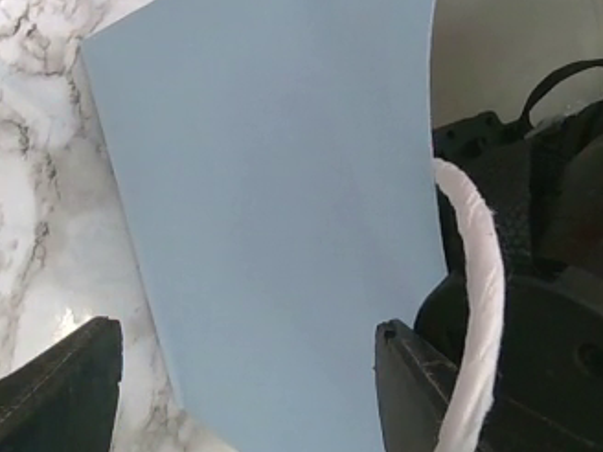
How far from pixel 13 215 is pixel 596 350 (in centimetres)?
32.0

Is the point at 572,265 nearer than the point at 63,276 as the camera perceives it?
Yes

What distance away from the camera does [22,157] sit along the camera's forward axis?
14.34 inches

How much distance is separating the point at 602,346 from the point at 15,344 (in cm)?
32.8

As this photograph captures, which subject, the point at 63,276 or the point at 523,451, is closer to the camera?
the point at 523,451

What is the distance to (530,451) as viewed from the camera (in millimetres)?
81

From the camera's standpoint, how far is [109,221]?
389mm

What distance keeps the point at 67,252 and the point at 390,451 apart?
0.938 feet

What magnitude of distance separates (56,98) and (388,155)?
0.847 feet

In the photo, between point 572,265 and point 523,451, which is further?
point 572,265

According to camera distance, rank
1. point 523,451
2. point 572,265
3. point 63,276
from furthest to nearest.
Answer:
point 63,276, point 572,265, point 523,451

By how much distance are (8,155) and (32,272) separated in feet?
0.20

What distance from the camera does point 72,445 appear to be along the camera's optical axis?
0.365ft

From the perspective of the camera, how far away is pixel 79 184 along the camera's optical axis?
14.92 inches

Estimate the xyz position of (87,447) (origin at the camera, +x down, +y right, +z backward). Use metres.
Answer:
(0.038, -0.036, -0.120)

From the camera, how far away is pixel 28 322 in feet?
1.22

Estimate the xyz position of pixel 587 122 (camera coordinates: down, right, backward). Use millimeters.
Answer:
(-27, 74, -189)

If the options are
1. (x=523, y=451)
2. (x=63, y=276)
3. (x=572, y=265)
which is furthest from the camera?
(x=63, y=276)

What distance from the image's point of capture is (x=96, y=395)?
12.6 centimetres

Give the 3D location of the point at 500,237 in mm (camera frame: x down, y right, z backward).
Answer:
(2, 35, -129)

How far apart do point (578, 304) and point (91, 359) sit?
0.08 m

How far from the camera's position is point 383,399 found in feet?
0.46

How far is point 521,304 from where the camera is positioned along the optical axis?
0.12 metres
